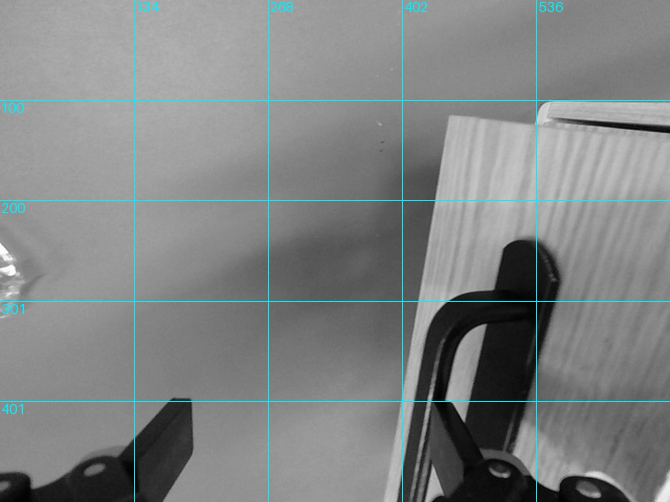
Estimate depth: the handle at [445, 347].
0.144 metres.

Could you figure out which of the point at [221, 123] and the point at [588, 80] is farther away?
The point at [588, 80].

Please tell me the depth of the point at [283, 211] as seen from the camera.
0.361 metres.

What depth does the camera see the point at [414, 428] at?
0.157 metres.

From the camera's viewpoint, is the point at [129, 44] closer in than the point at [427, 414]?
No.

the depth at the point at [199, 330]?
0.386 metres.

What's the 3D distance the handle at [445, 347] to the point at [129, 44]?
0.301 metres.

